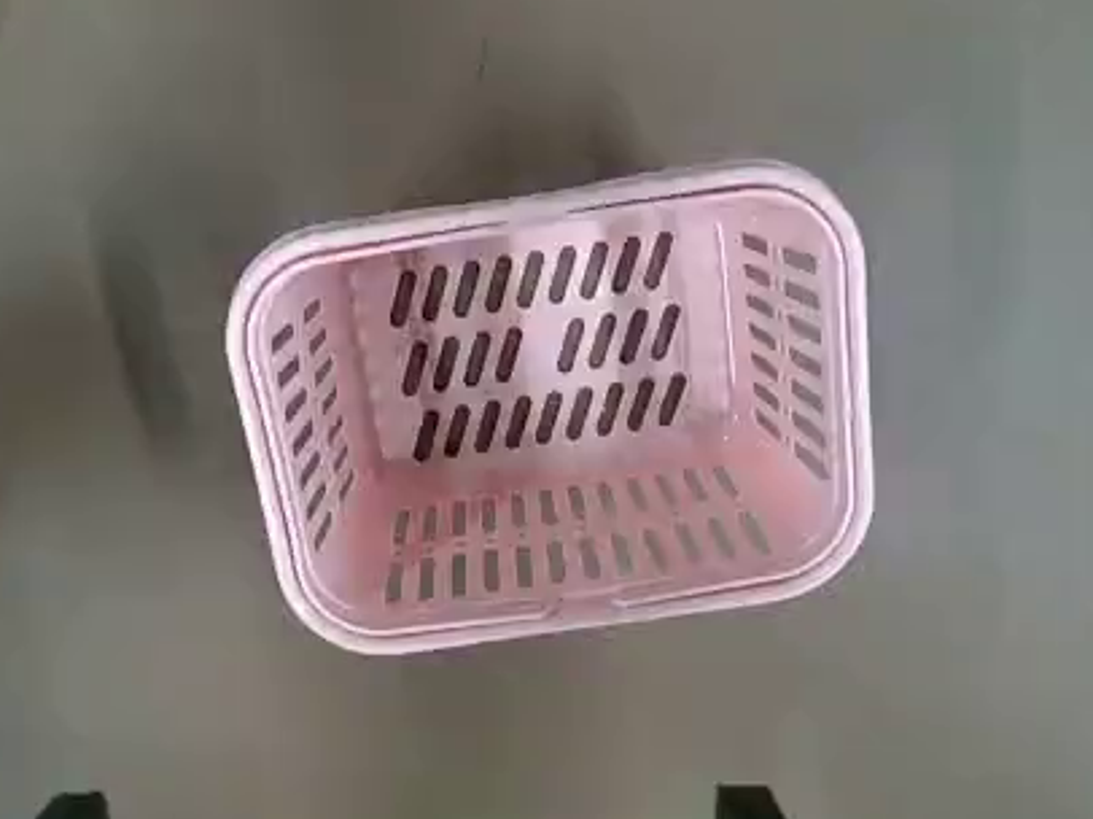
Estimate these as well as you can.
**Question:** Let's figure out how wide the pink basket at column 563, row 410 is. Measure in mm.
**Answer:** approx. 193mm

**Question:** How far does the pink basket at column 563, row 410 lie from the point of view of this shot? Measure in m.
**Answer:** approx. 0.614m

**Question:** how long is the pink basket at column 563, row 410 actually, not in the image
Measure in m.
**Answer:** approx. 0.271m

